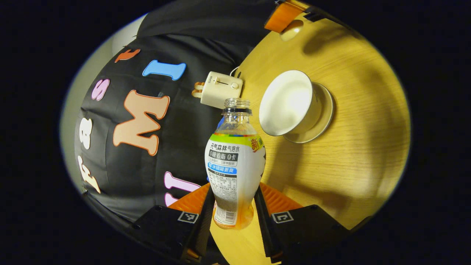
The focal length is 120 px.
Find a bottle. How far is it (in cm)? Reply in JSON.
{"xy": [234, 152], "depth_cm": 8.5}
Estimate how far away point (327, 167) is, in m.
0.093
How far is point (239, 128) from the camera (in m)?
0.097
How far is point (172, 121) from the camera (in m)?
0.546
